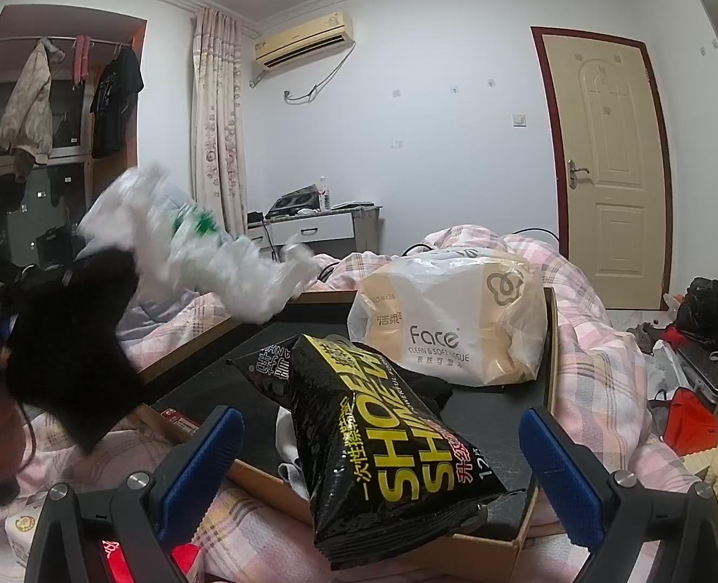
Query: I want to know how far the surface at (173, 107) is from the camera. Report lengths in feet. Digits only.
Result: 6
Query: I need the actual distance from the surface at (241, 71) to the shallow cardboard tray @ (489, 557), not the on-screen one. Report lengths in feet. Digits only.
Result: 11
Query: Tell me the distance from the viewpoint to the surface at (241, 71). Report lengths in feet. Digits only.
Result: 8
